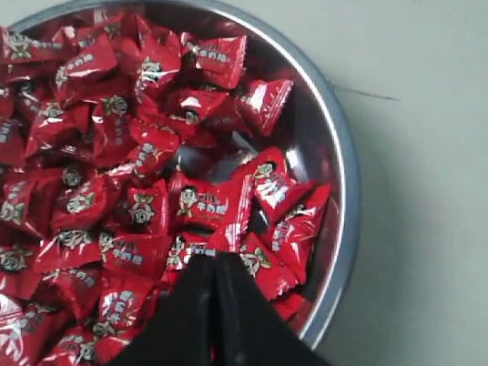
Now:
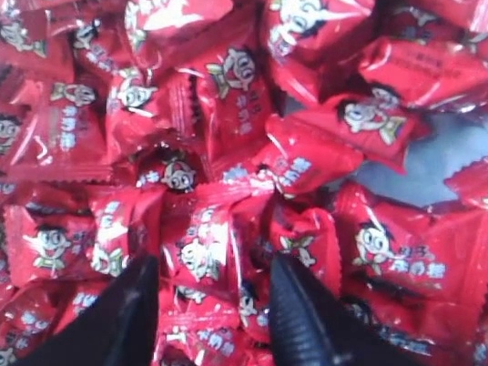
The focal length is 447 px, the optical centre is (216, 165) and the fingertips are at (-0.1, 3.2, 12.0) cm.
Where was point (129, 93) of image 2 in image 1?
[50, 111]
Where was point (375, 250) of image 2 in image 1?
[188, 200]
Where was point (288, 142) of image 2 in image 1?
[142, 135]
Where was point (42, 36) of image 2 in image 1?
[2, 81]
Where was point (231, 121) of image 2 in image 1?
[110, 134]
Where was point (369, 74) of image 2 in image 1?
[183, 104]
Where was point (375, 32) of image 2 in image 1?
[184, 86]
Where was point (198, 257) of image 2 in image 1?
[78, 204]
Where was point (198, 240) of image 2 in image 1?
[80, 194]
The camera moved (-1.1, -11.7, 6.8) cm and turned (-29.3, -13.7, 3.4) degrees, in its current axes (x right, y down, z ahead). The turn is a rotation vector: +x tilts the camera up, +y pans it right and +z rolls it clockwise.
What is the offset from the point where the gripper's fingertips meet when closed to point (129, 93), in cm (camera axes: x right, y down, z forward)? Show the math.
Same point in image 1: (50, 111)
Lens distortion: small
Without the rotation = (50, 111) rotated by (29.3, 13.7, -3.4) degrees = (133, -140)
Disparity in y = -140 − 93 = -233 px
Pixels from centre = -140 − 165 = -305 px
Depth = (focal length × move down − pixels from centre × move ahead) ÷ disparity = (447 × (-11.7) − (-305) × 6.8) ÷ (-233) = (-5229.9 − (-2074)) ÷ (-233) = -3155.9 ÷ (-233) = 13.5 cm
Right of the camera = (x − centre x) × depth ÷ focal length = (129 − 216) × 13.5 ÷ 447 = -2.6 cm
Down from the camera = (y − centre y) × depth ÷ focal length = (93 − 165) × 13.5 ÷ 447 = -2.2 cm
Offset = (right, down, depth) − fingertips = (-2.6, -2.2, 13.5) − (-0.1, 3.2, 12.0) = (-2.5, -5.4, 1.5) cm
If I closed now, would that point be between the fingertips? no
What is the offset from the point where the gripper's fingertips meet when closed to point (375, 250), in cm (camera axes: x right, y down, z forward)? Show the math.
Same point in image 1: (188, 200)
Lens distortion: small
Without the rotation = (188, 200) rotated by (29.3, 13.7, -3.4) degrees = (296, -46)
Disparity in y = -46 − 250 = -296 px
Pixels from centre = -46 − 165 = -211 px
Depth = (focal length × move down − pixels from centre × move ahead) ÷ disparity = (447 × (-11.7) − (-211) × 6.8) ÷ (-296) = (-5229.9 − (-1434.8)) ÷ (-296) = -3795.1 ÷ (-296) = 12.8 cm
Right of the camera = (x − centre x) × depth ÷ focal length = (375 − 216) × 12.8 ÷ 447 = 4.6 cm
Down from the camera = (y − centre y) × depth ÷ focal length = (250 − 165) × 12.8 ÷ 447 = 2.4 cm
Offset = (right, down, depth) − fingertips = (4.6, 2.4, 12.8) − (-0.1, 3.2, 12.0) = (4.7, -0.8, 0.8) cm
If I closed now, would that point be between the fingertips? maybe
